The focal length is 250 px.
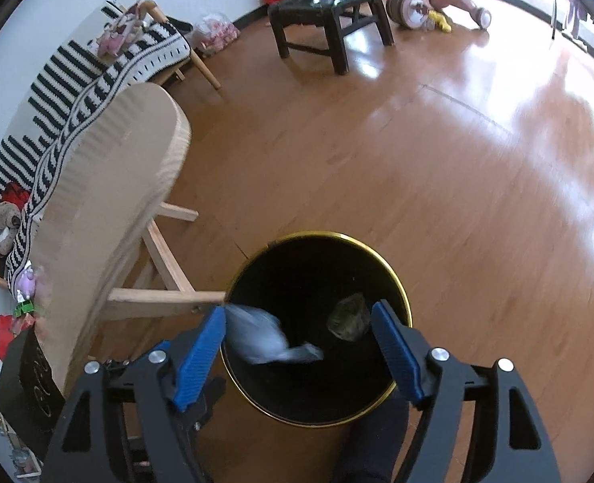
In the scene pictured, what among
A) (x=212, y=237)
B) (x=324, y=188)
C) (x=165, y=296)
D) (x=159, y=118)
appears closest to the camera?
(x=159, y=118)

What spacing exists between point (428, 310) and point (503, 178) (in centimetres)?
41.1

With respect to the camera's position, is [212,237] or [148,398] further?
[212,237]

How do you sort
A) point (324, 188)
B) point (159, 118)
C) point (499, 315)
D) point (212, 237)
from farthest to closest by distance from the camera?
point (212, 237), point (324, 188), point (499, 315), point (159, 118)

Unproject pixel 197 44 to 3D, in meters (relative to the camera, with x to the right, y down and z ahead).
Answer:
(-0.681, -1.347, 1.167)

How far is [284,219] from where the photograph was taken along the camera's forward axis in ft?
2.09

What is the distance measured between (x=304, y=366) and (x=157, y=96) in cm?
51.2

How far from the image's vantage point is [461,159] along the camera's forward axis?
517 millimetres

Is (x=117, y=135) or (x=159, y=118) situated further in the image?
(x=117, y=135)

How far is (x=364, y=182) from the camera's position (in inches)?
23.34

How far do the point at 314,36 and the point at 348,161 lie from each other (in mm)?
934

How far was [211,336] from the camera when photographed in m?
0.09

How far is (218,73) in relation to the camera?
1115 mm

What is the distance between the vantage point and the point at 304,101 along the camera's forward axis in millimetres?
770

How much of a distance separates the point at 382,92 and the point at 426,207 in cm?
44.6

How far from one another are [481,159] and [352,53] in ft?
2.32

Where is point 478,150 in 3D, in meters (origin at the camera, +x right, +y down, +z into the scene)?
(0.498, -0.253, 0.506)

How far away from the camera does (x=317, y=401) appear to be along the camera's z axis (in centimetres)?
30.6

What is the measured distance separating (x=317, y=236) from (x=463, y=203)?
42.5cm

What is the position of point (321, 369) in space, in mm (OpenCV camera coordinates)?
(47, 249, 429)

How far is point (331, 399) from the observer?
0.31 m

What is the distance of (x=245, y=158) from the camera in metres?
0.77

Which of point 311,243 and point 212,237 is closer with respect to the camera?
point 311,243
